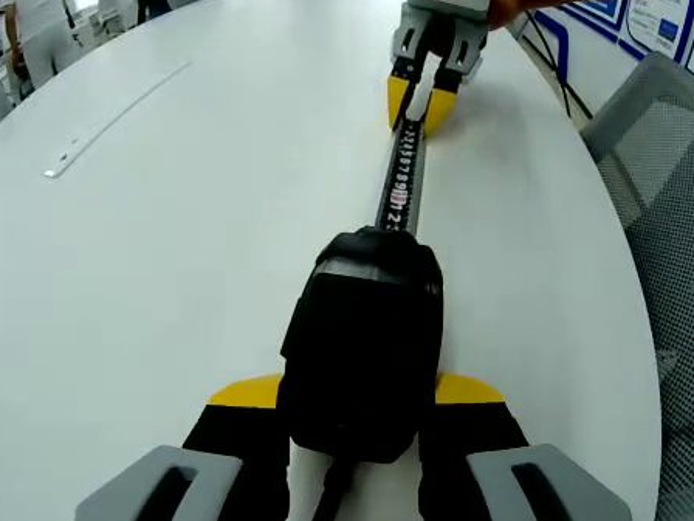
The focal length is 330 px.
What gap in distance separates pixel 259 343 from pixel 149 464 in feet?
0.39

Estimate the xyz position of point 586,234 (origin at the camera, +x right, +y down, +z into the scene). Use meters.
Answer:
(0.196, -0.016, 0.216)

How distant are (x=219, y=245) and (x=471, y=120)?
0.911 ft

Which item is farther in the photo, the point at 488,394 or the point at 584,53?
the point at 584,53

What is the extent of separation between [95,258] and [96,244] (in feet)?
0.05

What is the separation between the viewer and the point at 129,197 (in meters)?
0.24

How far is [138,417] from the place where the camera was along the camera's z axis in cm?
14.1

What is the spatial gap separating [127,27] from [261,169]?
4.54m

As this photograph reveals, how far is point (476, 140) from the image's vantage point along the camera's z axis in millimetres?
285

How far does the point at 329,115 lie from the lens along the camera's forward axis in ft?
1.01

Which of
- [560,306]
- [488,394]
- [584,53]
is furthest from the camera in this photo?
[584,53]

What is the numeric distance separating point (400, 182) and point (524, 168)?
0.427ft

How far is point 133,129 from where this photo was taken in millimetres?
311

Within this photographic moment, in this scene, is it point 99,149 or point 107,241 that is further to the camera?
point 99,149

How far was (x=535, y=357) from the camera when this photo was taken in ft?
0.56

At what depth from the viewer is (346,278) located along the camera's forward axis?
0.09 metres

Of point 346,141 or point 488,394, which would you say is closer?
point 488,394

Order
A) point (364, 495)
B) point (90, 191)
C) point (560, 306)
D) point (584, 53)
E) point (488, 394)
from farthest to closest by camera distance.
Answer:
point (584, 53) → point (90, 191) → point (560, 306) → point (364, 495) → point (488, 394)

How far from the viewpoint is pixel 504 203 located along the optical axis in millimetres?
236

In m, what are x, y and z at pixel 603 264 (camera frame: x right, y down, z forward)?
(0.200, 0.009, 0.199)

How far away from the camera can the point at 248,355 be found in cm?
17.0

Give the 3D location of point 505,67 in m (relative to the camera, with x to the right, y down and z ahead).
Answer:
(0.259, -0.312, 0.421)

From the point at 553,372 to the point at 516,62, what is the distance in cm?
52.8
